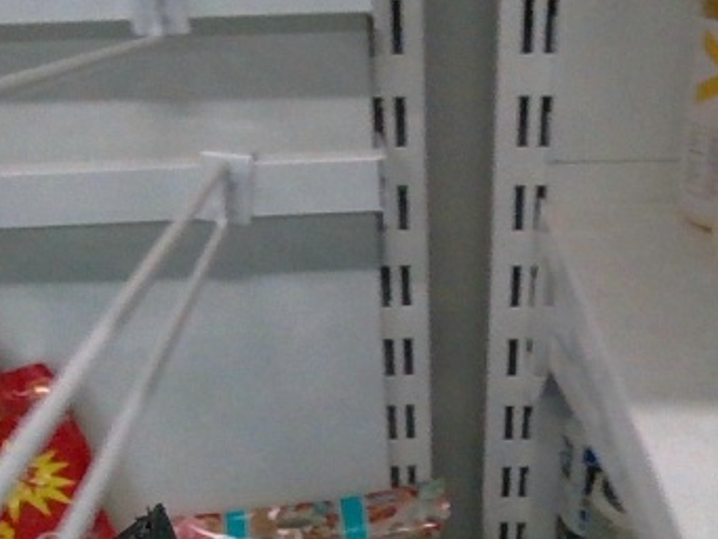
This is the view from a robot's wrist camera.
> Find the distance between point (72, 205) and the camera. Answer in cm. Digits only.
44.6
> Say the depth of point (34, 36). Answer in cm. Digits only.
43.6
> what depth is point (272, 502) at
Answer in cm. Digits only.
56.4
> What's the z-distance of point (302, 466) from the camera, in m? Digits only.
0.555
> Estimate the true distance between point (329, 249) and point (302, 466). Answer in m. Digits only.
0.155
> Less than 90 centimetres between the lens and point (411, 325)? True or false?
true
